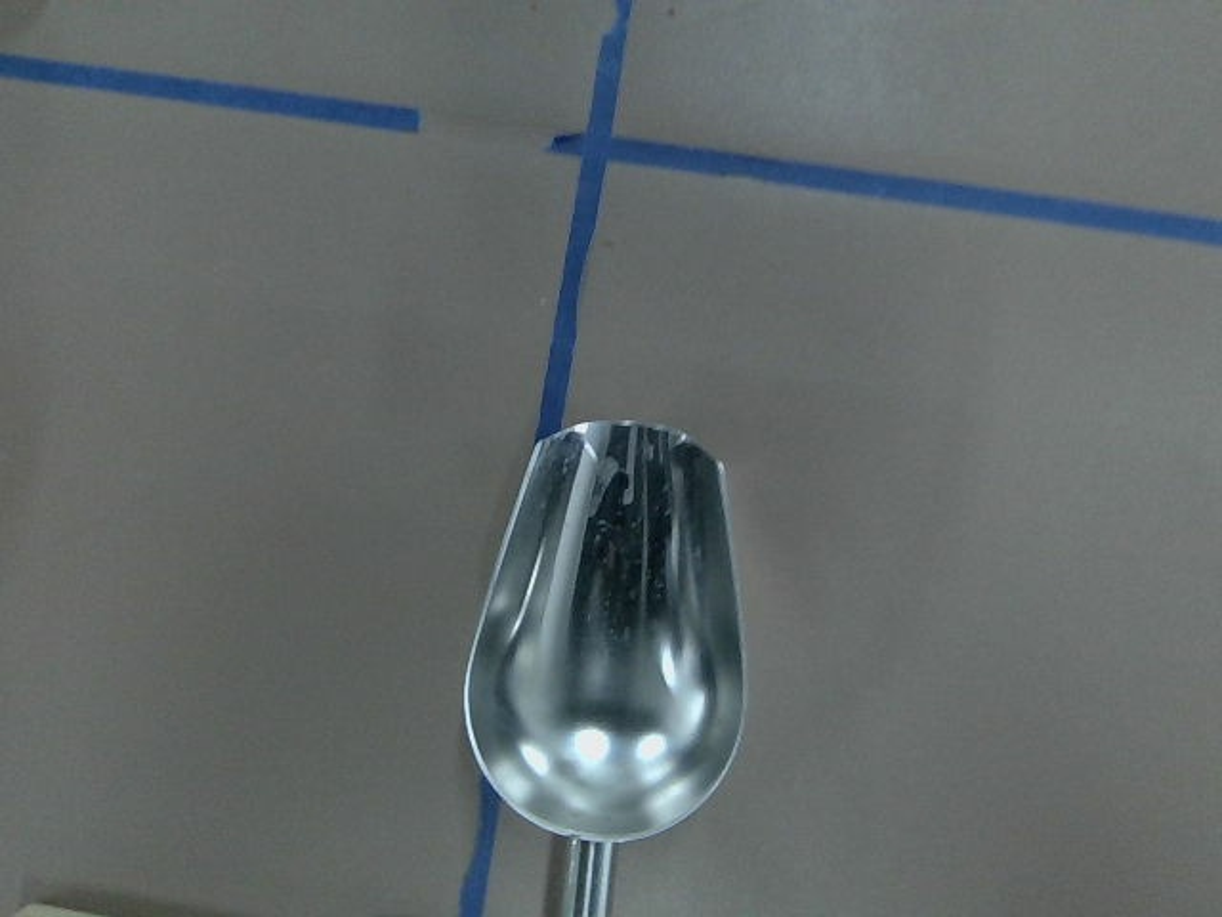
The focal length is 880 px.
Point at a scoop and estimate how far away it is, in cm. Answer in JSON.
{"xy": [604, 669], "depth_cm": 32.5}
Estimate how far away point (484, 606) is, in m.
0.34
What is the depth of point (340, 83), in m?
0.36
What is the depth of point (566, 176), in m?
0.35
